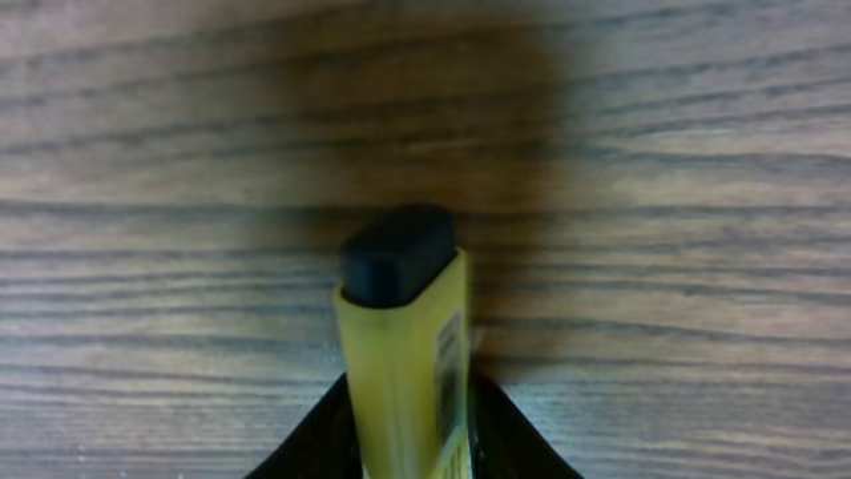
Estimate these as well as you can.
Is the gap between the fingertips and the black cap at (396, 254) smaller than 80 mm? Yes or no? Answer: Yes.
